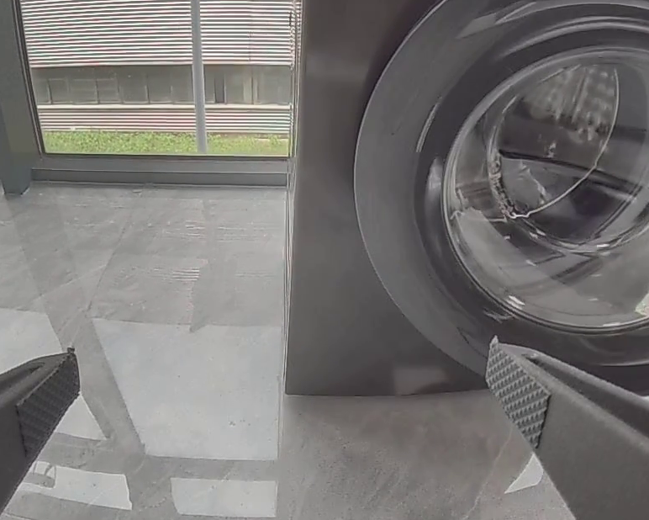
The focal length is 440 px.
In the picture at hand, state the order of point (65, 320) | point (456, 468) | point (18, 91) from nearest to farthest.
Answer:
point (456, 468), point (65, 320), point (18, 91)

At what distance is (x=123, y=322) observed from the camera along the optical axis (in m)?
0.825

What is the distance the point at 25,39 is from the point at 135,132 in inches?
17.03

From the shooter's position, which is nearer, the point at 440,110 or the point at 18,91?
the point at 440,110

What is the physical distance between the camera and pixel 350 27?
36.4 centimetres

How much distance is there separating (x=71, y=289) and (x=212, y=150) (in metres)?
0.593

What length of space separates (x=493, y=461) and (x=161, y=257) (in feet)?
2.557

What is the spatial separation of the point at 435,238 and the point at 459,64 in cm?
20.2

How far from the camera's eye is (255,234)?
109.0 cm

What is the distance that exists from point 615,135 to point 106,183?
4.089 feet

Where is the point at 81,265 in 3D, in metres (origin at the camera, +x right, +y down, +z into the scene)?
(-0.551, 0.035, 0.931)

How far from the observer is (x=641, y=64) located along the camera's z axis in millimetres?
395

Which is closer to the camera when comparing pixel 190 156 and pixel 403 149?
pixel 403 149

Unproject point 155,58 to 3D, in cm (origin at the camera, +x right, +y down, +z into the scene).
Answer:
(-46.4, -53.6, 104.8)

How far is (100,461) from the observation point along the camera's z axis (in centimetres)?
61.3

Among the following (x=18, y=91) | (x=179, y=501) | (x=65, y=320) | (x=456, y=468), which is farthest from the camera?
(x=18, y=91)

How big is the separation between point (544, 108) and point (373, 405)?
53.5 centimetres

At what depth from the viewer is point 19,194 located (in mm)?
1109

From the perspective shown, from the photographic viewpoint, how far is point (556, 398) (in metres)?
0.085

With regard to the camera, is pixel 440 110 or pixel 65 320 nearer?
pixel 440 110

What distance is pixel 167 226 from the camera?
1075 mm

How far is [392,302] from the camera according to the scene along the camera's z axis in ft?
1.961

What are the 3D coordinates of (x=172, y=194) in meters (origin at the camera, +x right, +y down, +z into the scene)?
(-0.430, -0.174, 1.192)
